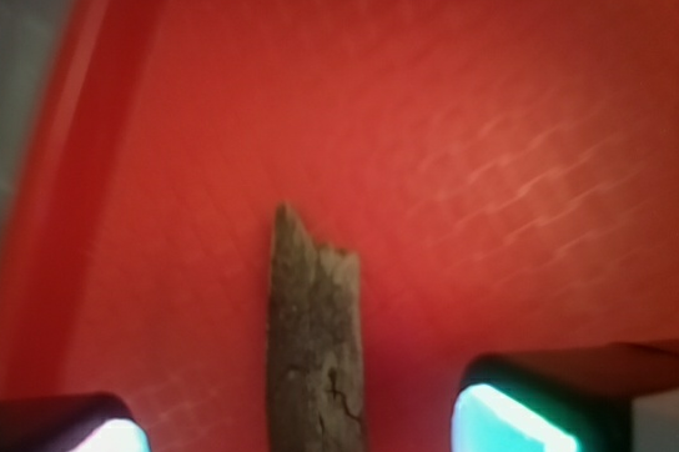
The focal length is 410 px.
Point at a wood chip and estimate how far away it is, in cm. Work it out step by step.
Location: (317, 375)
Opposite edges: (268, 355), (362, 350)
Size in the image = sqrt((362 - 268)^2 + (355 - 350)^2) = 94 px
Physical size: about 2.3 cm
Distance = focal length * physical size / size in the image = 410 * 2.3 / 94 = 10.0 cm
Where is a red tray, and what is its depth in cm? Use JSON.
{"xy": [483, 137], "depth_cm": 10.2}
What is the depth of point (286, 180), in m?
0.11
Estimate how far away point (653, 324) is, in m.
0.09
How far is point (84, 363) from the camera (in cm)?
11.7
